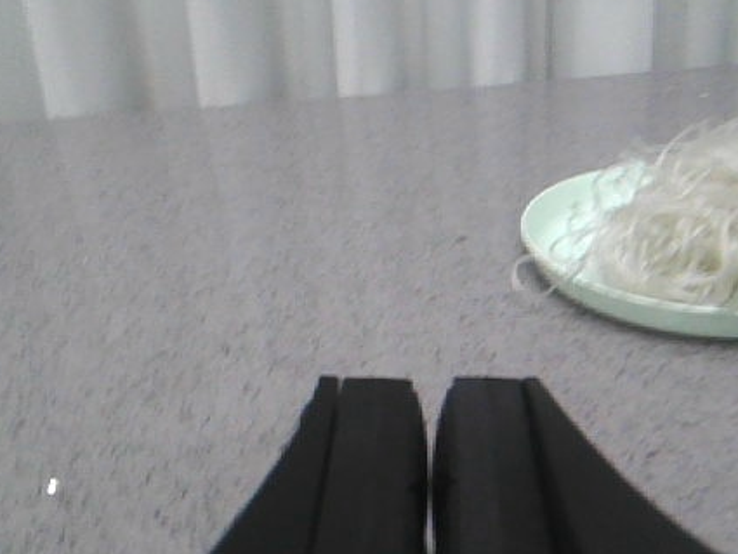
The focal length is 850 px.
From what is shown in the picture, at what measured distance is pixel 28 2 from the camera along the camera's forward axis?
2.429 feet

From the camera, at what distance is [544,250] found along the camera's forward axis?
444 millimetres

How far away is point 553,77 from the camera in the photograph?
82.8cm

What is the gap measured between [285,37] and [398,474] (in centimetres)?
74.3

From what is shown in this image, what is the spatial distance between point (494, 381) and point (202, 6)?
701mm

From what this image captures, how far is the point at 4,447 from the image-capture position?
34.9 centimetres

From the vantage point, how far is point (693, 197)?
36.7cm

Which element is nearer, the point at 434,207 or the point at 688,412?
the point at 688,412

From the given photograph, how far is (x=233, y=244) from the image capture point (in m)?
0.506

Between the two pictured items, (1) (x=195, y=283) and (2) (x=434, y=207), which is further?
(2) (x=434, y=207)

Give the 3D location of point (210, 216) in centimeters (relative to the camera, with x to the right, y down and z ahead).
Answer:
(-10.0, -3.9, 54.7)

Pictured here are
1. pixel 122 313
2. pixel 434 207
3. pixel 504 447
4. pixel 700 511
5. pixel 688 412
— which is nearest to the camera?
pixel 504 447

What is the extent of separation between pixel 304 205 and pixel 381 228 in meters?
0.068

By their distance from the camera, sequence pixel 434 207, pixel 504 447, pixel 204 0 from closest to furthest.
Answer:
1. pixel 504 447
2. pixel 434 207
3. pixel 204 0

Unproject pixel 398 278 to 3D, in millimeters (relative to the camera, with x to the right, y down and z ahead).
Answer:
(16, 1, 448)

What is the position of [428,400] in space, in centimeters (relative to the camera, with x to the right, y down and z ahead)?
(2.4, 5.0, 34.9)

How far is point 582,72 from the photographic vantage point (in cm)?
81.2

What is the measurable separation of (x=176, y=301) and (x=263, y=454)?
5.59 inches

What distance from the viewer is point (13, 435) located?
0.355m

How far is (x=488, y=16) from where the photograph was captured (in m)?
0.773

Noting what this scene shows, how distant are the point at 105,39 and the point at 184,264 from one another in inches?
14.91

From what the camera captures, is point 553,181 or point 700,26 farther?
point 700,26

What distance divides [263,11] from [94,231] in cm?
32.7
